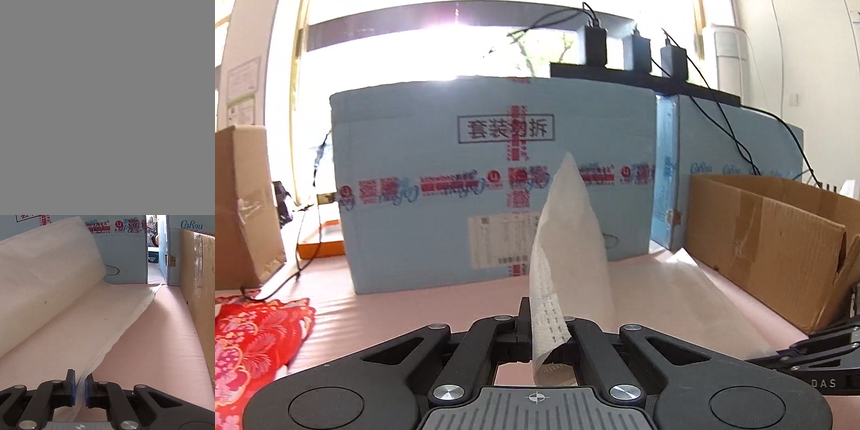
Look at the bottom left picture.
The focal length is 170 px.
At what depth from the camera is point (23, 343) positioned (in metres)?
0.208

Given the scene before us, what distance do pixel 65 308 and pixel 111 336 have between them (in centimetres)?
10.1

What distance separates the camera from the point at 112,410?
6.6 cm

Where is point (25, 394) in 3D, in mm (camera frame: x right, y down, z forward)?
(-42, 37, 77)

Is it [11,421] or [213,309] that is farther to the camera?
[213,309]

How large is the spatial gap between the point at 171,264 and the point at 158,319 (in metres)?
0.176

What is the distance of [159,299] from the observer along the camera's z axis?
33.3 cm

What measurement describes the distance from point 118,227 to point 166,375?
308 millimetres

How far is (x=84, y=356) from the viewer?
19.2cm

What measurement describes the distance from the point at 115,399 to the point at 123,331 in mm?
174

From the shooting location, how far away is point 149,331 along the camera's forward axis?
24.5 cm

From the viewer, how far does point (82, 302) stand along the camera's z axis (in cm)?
31.9

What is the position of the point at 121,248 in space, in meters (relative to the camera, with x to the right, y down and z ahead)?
(0.035, -0.164, 0.361)

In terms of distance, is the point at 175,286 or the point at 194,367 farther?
the point at 175,286

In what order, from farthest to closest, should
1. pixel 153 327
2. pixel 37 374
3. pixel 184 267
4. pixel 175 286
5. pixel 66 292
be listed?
pixel 175 286
pixel 184 267
pixel 66 292
pixel 153 327
pixel 37 374

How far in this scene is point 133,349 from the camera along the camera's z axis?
8.49 inches

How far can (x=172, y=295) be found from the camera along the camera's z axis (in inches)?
13.73

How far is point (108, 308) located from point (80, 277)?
77mm

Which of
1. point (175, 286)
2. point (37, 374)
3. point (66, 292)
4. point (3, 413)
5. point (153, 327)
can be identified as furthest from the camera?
point (175, 286)

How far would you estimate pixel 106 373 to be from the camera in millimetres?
183

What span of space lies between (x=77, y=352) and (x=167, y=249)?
1.015 feet

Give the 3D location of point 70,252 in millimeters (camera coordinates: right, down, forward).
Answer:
(-62, -126, 287)
